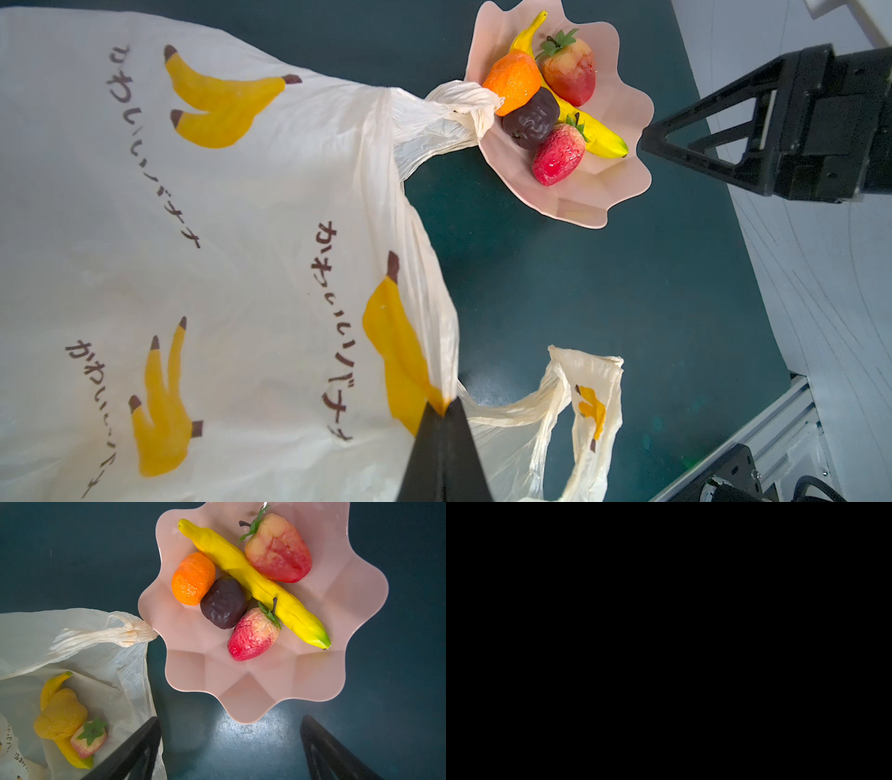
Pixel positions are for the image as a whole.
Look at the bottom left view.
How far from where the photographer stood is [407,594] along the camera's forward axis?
7.17 inches

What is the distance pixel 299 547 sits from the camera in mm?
154

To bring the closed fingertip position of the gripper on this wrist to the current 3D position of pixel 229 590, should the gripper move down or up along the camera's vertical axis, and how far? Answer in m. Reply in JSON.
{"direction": "up", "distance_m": 0.099}

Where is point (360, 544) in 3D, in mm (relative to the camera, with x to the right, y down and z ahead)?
(159, -103, 188)

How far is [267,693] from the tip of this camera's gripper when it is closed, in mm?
106

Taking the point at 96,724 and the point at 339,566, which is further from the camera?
the point at 96,724

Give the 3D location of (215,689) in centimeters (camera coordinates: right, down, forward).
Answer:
(-1.7, 6.5, 20.2)

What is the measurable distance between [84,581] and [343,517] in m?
0.412

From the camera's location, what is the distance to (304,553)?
157mm

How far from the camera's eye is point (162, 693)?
10.99 inches

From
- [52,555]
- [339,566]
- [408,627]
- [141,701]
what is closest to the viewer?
[339,566]

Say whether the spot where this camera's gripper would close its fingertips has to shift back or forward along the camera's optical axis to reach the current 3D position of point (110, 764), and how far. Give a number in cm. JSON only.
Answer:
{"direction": "back", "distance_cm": 3.5}

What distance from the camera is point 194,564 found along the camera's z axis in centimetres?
16.4

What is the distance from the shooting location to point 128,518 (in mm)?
261

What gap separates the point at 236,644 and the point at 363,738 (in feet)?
0.673

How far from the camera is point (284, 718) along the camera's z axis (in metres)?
0.229

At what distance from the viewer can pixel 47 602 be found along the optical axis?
0.325m

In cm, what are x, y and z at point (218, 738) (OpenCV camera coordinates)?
(-1.6, 16.0, 25.9)

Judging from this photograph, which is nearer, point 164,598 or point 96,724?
point 164,598

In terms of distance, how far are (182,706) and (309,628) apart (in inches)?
9.16

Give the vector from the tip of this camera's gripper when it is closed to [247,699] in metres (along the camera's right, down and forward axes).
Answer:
(0.024, 0.021, 0.094)

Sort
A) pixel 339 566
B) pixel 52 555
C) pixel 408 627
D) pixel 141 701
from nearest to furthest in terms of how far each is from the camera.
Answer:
pixel 339 566
pixel 408 627
pixel 141 701
pixel 52 555

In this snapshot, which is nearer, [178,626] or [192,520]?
[192,520]

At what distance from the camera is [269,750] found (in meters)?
0.239

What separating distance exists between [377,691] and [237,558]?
0.770 ft

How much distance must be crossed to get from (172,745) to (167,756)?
0.026 m

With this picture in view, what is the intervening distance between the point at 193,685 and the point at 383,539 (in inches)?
11.04
